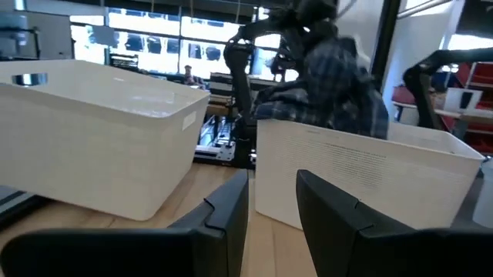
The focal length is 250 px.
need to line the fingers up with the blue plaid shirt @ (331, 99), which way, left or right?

Right.

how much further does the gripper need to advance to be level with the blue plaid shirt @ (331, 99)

345mm.

